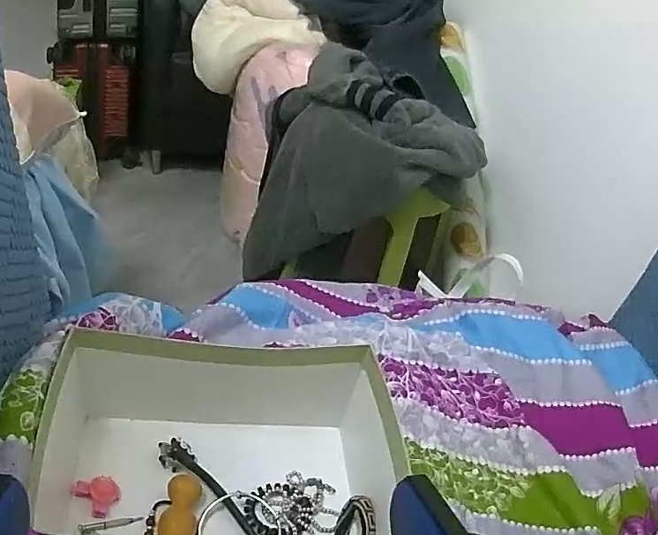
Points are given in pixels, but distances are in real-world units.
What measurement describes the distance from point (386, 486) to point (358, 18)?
1.097 m

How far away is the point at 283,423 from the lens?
1.584 feet

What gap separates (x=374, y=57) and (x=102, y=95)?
0.972 metres

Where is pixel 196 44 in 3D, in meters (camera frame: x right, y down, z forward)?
(-0.335, -0.621, 1.379)

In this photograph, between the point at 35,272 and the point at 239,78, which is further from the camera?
the point at 239,78

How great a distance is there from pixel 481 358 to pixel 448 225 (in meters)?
0.583

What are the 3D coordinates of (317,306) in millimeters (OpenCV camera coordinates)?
(-14, 50, 692)

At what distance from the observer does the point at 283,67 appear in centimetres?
117.5

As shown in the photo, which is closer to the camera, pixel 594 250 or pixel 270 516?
pixel 270 516

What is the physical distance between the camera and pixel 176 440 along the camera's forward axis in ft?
1.414

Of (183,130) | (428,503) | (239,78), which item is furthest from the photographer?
(183,130)

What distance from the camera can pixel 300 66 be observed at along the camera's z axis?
3.778 ft

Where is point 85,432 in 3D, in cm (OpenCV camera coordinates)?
(-21.0, 14.3, 42.6)

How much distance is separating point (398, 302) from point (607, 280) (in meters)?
0.373

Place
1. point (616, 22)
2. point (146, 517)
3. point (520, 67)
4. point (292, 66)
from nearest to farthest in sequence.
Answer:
point (146, 517), point (616, 22), point (520, 67), point (292, 66)

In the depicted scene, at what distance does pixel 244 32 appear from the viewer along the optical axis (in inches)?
49.97

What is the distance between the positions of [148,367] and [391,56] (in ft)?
3.091

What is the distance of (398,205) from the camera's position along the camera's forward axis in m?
0.929

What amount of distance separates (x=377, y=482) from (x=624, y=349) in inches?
18.58

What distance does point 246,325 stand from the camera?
58.7cm

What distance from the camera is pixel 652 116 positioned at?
713 millimetres

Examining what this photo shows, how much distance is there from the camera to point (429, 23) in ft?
3.900

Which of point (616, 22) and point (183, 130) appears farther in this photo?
point (183, 130)
